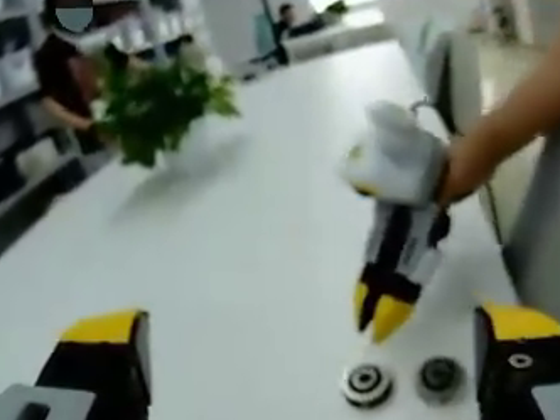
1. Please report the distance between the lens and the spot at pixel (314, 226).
53.5 centimeters.
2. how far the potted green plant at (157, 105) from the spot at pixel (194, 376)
59.7 centimeters.
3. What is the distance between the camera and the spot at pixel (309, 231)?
52.8 centimeters.
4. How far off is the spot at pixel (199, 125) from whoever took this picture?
83.2 centimeters.
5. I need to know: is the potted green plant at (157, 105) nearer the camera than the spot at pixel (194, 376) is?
No.
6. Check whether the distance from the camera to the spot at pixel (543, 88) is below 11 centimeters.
No.
